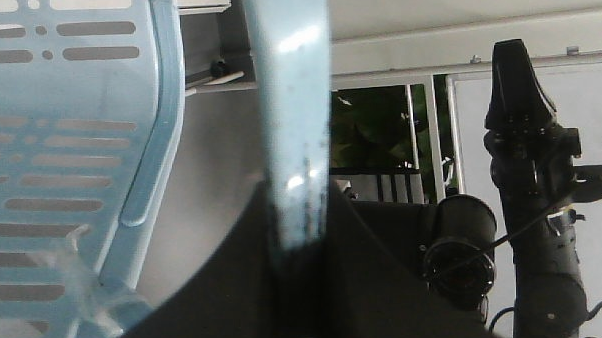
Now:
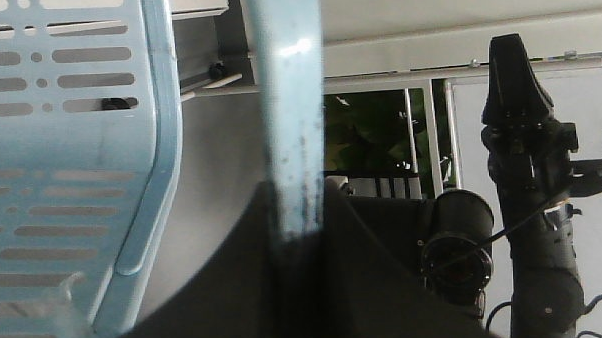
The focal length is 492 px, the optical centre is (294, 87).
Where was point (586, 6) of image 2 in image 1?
[588, 4]
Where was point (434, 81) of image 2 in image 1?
[436, 77]
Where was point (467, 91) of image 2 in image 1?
[469, 87]
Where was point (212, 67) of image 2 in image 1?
[214, 65]
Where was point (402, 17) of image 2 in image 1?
[404, 15]
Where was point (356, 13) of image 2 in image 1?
[358, 11]
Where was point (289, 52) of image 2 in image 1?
moved
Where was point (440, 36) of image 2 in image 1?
[442, 34]
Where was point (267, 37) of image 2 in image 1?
moved
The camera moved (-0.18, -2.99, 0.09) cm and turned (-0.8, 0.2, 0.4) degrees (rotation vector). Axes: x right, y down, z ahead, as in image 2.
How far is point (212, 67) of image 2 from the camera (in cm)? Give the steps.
Match in image 1: (214, 65)
Lens distortion: small
Corrected for the turn = (214, 65) rotated by (0.8, -0.2, -0.4) degrees = (212, 59)
Shift in y = 59 - 67 = -8 px, too small to triangulate
Estimated depth: about 162.7 cm
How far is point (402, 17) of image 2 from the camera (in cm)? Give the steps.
Match in image 1: (404, 15)
Lens distortion: small
Corrected for the turn = (404, 15) rotated by (0.8, -0.2, -0.4) degrees = (402, 7)
Shift in y = 7 - 17 = -10 px
Pixels from centre = 7 - 87 = -80 px
Depth = (focal length * move down - pixels from centre * move ahead) / shift = (492 * (-2.99) - (-80) * 0.09) / (-10) = (-1471.08 - (-7.2)) / (-10) = -1463.88 / (-10) = 146.4 cm
